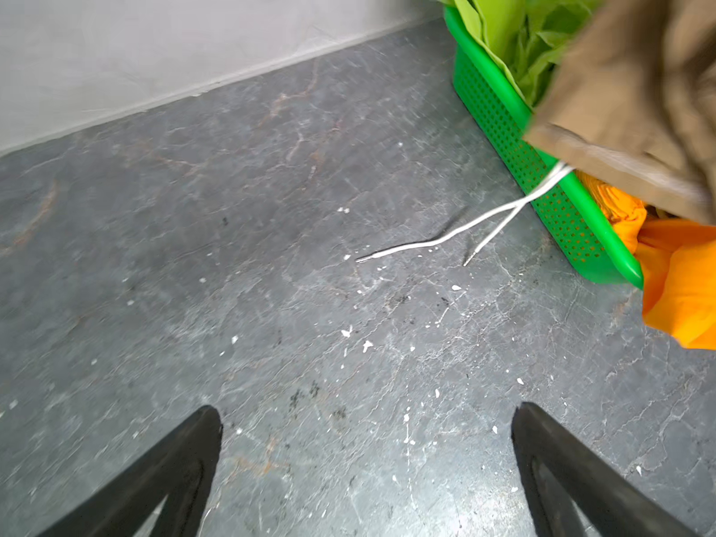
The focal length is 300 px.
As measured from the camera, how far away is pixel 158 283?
322 mm

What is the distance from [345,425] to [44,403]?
280 millimetres

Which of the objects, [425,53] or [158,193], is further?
[425,53]

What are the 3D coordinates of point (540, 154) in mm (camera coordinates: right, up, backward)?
(172, 101, -273)

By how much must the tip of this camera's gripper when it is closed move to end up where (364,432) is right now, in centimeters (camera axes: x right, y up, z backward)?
(0.5, -9.7, -19.3)

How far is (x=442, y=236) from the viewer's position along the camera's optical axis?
33.6cm

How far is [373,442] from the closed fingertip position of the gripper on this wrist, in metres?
0.218

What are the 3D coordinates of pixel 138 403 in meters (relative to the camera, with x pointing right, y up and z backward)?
(-0.205, -0.118, -0.294)

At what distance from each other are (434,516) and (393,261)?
0.731ft

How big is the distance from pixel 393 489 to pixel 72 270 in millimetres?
381

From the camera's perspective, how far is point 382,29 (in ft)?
1.344

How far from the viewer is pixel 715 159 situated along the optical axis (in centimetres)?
16.2

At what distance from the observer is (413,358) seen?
1.000ft

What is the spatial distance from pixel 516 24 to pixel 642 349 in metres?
0.346

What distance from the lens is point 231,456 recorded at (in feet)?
0.932

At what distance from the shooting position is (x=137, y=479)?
0.228 ft

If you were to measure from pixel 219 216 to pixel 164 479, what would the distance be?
0.306 metres

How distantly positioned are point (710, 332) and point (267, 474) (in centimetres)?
35.4

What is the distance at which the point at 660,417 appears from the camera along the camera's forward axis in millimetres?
292

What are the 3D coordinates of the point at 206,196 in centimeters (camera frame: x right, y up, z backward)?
(-17.1, 7.7, -34.6)

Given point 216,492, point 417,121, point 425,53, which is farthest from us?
point 425,53

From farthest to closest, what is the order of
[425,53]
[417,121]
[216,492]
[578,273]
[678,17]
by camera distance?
[425,53]
[417,121]
[578,273]
[216,492]
[678,17]

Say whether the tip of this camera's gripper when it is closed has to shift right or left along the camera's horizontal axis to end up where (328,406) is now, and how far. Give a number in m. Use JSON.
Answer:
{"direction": "left", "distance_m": 0.030}

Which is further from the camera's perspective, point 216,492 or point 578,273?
point 578,273

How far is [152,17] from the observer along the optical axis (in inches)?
12.48

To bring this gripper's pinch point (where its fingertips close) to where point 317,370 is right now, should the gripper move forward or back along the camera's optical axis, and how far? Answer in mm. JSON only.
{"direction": "forward", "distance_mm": 206}

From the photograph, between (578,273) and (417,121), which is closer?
(578,273)
